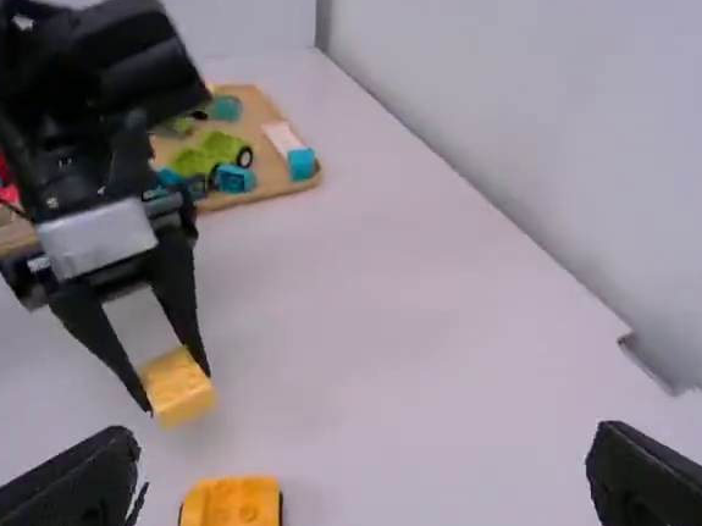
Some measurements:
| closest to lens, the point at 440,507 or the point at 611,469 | the point at 611,469 |
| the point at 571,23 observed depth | 45 centimetres |
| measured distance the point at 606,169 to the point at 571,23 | 14 centimetres |
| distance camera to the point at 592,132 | 46 centimetres |
